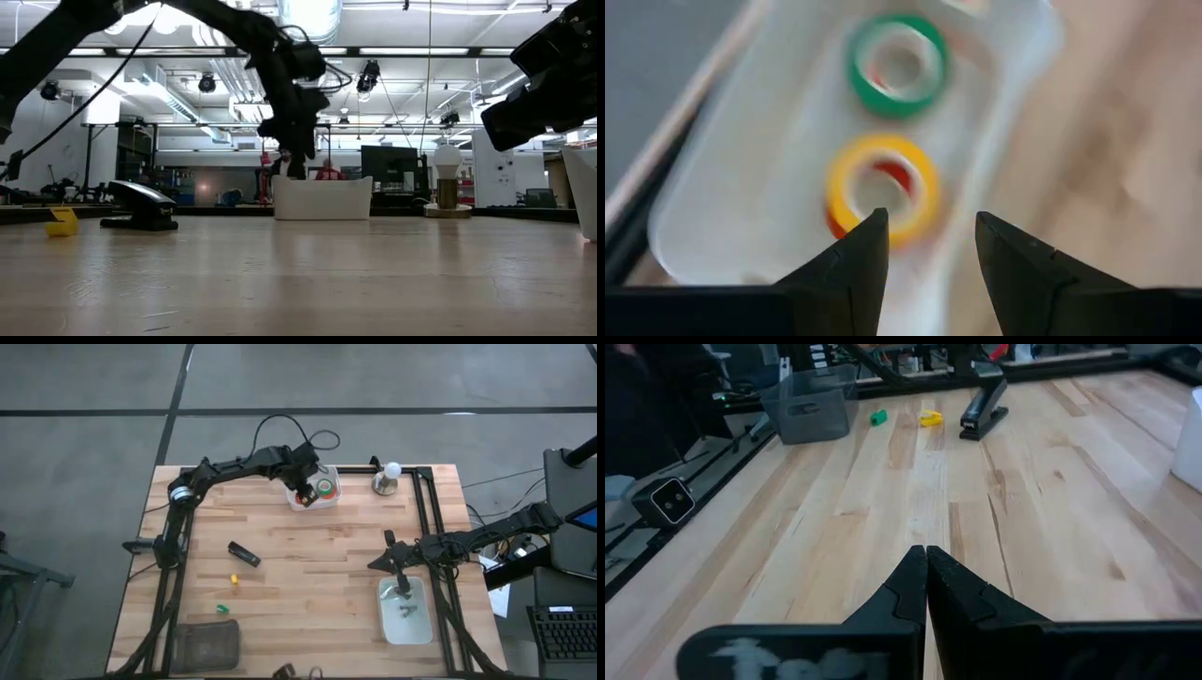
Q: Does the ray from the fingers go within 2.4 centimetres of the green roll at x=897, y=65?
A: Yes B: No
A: B
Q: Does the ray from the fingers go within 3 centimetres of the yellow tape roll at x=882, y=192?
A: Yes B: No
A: B
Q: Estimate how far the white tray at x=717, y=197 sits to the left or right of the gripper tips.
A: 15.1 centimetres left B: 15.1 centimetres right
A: A
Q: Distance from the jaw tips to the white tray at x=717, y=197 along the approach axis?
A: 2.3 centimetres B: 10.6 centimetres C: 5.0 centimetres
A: B
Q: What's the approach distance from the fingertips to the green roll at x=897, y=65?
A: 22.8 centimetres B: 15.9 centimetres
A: B
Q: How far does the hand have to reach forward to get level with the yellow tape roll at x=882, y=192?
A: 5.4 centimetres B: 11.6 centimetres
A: B
